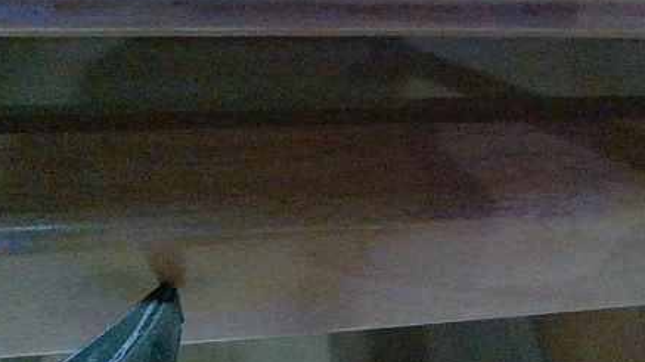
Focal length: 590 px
<question>Gripper pointing at the wooden board at pixel (338, 228) with under 3.6 cm of offset from its axis? Return a boolean.</question>
<answer>True</answer>
